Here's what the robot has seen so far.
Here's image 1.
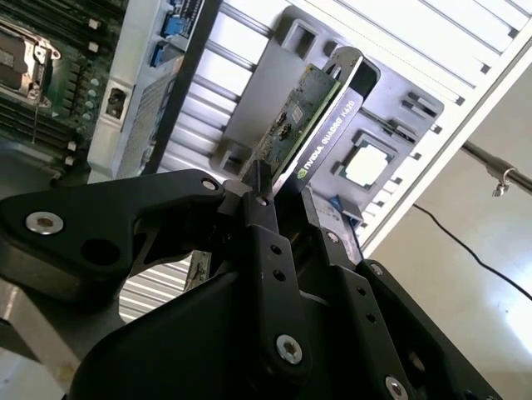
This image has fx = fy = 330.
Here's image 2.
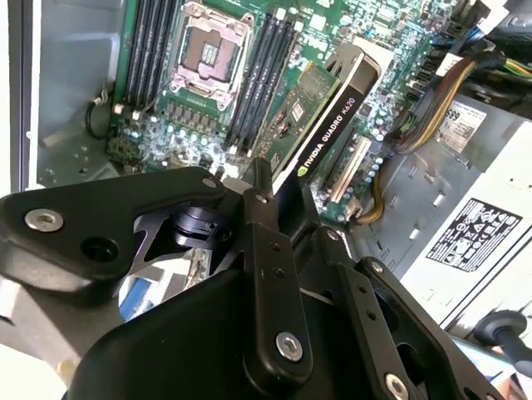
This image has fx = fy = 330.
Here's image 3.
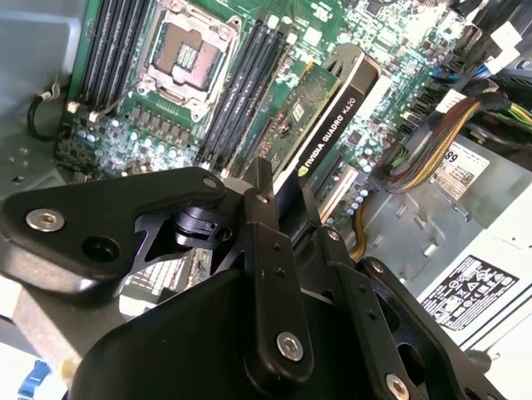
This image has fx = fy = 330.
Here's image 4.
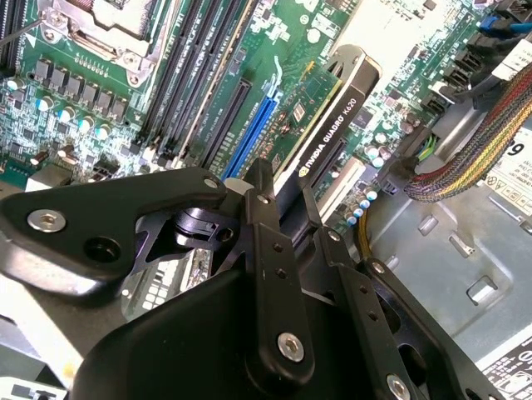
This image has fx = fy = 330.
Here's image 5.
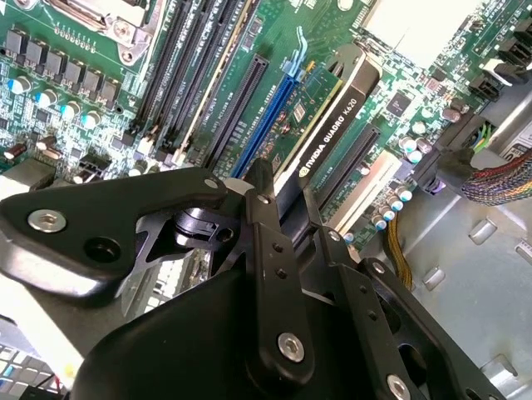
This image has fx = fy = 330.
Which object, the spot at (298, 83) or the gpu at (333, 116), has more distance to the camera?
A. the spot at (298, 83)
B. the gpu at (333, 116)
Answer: A
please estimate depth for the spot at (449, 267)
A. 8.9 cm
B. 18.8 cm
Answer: B
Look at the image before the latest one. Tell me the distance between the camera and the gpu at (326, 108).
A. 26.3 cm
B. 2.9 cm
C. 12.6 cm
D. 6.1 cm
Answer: C
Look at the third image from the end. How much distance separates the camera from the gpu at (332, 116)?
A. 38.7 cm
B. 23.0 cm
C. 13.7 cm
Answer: C
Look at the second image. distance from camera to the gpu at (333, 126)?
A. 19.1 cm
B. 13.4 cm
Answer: B
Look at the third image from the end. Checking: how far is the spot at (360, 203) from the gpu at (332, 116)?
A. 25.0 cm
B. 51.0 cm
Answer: A
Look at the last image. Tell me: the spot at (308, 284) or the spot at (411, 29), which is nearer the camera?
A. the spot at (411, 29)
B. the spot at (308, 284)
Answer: B
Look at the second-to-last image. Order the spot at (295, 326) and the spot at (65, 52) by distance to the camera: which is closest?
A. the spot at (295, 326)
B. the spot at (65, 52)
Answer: A
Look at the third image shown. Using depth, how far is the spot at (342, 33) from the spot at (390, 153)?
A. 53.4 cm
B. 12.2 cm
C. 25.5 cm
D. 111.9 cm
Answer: B
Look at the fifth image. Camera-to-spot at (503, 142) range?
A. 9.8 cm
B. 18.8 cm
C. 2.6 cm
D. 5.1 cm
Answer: B
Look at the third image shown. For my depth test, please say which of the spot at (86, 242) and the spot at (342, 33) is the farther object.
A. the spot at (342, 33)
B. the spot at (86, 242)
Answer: A
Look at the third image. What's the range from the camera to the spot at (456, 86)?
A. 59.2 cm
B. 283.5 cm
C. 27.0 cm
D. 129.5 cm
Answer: C
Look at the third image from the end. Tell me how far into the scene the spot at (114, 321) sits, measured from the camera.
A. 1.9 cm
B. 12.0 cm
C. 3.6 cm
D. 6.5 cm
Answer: D
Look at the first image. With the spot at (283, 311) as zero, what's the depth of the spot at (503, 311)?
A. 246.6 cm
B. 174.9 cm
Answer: B
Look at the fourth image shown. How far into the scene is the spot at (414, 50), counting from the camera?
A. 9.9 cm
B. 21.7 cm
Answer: B
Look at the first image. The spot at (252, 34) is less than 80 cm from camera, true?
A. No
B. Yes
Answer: B
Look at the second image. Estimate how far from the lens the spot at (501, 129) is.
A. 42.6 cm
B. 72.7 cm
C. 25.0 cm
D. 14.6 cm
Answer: C
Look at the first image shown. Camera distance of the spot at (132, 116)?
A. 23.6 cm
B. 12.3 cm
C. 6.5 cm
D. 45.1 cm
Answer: A
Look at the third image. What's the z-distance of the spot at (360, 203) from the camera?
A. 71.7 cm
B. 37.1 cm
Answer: B
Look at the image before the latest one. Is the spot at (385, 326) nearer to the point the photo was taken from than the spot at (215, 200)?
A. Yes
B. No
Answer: A
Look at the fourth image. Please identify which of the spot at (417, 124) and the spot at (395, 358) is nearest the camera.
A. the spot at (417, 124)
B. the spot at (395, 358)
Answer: B
